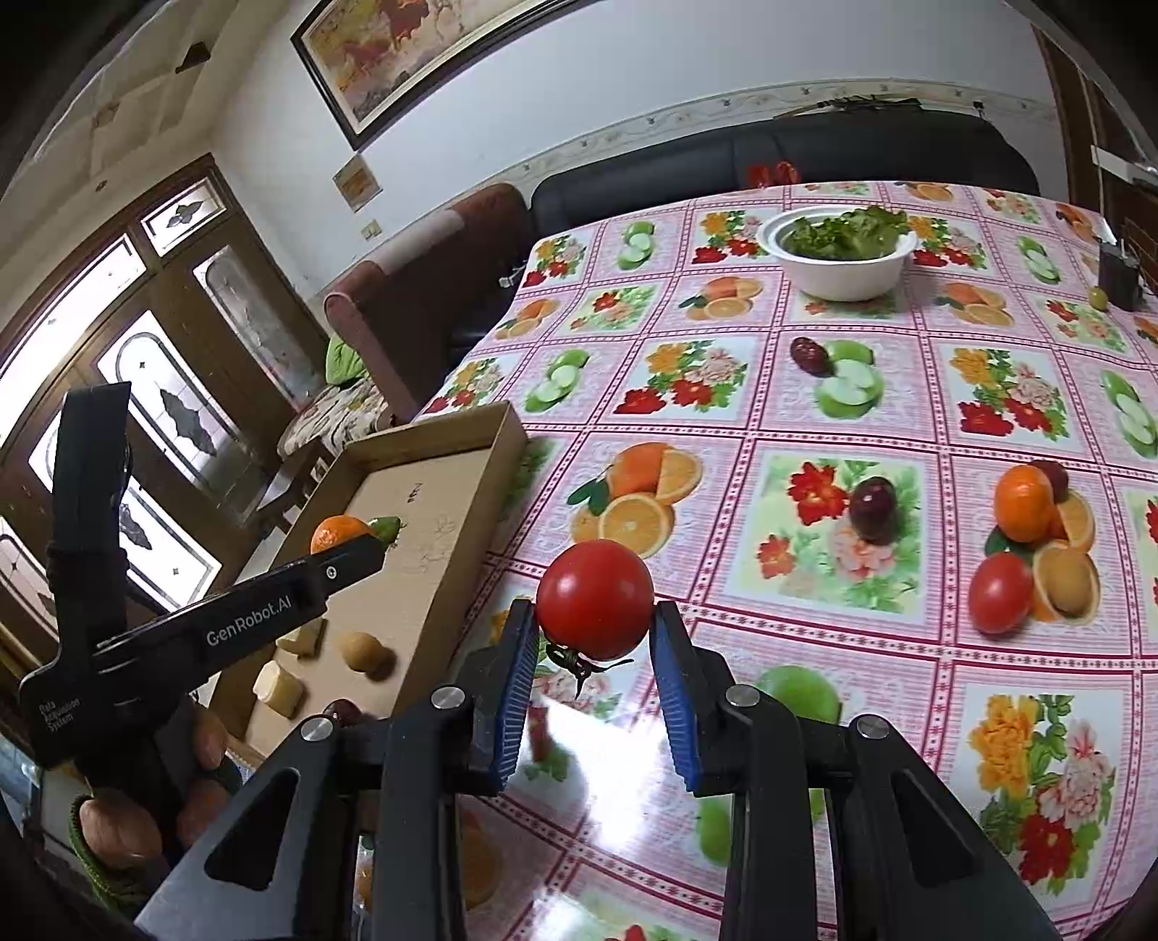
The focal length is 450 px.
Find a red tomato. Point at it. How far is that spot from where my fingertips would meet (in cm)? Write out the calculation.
Where the fingertips would meet: at (594, 621), depth: about 12.9 cm
Red tomato: at (597, 596), depth: about 10.6 cm
Ahead = object depth - fingertip depth = 10.6 - 12.9 = -2.3 cm
Right of the fingertips: about 0.0 cm
Down from the fingertips: about -1.3 cm
Distance = sqrt(ahead^2 + right^2 + down^2) = sqrt((-2.3)^2 + 0.0^2 + (-1.3)^2) = 2.6 cm
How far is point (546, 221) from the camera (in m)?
1.451
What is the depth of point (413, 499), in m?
0.346
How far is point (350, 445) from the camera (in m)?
0.391
